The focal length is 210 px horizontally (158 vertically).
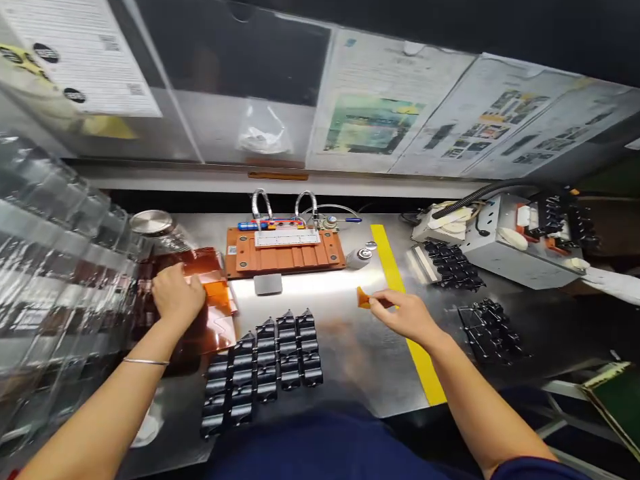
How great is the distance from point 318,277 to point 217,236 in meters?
0.336

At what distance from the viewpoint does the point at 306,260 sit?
1.836 feet

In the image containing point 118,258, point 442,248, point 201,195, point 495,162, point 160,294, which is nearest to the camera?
point 160,294

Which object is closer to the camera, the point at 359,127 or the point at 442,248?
the point at 359,127

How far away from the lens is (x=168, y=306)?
373 mm

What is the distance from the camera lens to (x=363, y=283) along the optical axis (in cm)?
64.3

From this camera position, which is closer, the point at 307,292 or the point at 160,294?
the point at 160,294

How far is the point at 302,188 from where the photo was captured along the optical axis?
56.5 cm

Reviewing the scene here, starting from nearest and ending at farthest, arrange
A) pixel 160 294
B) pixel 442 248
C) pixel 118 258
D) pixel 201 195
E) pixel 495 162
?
pixel 160 294
pixel 118 258
pixel 495 162
pixel 442 248
pixel 201 195

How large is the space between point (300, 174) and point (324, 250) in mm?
263

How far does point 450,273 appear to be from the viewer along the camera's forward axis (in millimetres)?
634

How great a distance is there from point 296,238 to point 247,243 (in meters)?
0.126

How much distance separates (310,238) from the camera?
0.563 meters

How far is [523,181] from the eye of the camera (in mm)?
635

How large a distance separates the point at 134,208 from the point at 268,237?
1.743 metres

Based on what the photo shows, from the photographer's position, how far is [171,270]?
0.406m

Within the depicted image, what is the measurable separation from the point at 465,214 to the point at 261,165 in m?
0.656

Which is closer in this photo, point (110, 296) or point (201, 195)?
point (110, 296)

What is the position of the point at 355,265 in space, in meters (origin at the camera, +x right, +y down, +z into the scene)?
(0.103, 0.099, 0.622)

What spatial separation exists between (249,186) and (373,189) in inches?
13.01

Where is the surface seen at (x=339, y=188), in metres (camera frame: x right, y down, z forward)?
(0.052, -0.186, 0.577)

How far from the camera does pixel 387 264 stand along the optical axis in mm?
673

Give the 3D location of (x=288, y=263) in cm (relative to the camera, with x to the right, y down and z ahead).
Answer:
(-8.2, 8.0, 54.9)
